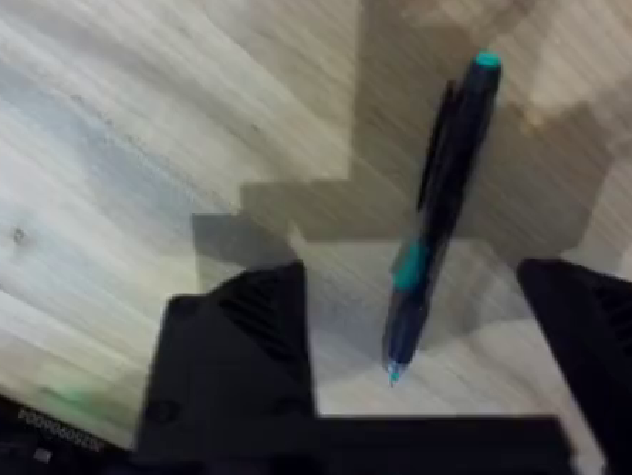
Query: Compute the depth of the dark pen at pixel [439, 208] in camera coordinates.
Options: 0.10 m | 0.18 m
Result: 0.18 m
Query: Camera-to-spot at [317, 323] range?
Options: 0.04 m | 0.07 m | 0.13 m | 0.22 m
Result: 0.22 m
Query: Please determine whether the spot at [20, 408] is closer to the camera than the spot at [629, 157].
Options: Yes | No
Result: No
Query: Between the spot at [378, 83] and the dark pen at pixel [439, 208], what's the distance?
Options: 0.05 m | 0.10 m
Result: 0.05 m
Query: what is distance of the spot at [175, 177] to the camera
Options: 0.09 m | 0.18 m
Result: 0.18 m
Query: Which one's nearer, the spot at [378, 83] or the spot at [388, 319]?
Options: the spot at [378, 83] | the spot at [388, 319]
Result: the spot at [378, 83]
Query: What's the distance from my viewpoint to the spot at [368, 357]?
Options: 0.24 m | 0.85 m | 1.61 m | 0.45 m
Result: 0.24 m
